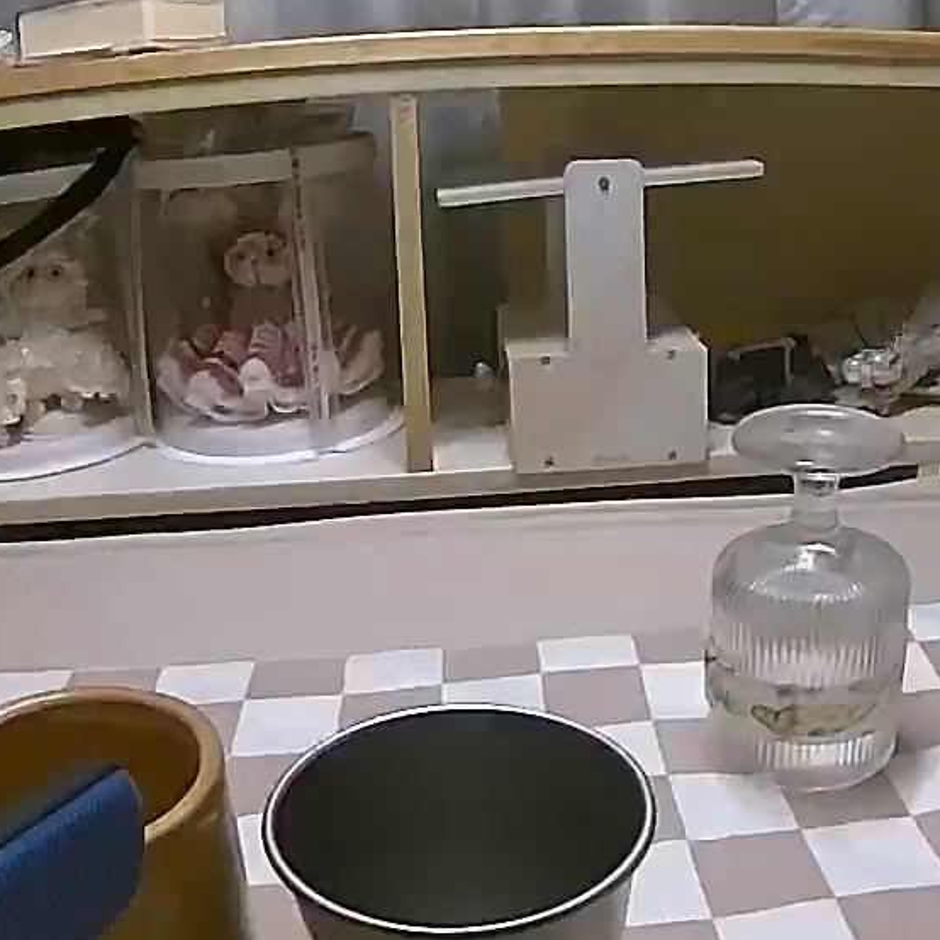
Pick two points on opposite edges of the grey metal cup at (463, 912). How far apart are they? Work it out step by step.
Real size ≈ 6.5 cm
Edge pixels: (299, 904), (623, 921)
Size in the image = √((623 - 299)² + (921 - 904)²) = 324 px
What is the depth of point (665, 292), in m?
1.06
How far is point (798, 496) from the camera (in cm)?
43.3
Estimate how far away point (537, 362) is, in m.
0.81
